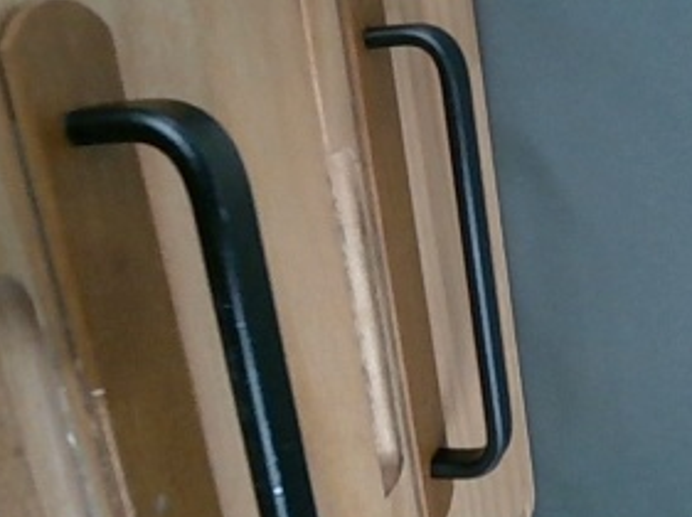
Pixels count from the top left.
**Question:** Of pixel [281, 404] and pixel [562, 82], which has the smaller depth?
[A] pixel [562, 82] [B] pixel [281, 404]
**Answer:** B

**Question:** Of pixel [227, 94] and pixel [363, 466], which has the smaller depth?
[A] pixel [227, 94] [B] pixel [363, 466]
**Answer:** A

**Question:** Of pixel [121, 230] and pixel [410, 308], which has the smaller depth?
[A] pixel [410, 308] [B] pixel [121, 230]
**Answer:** B

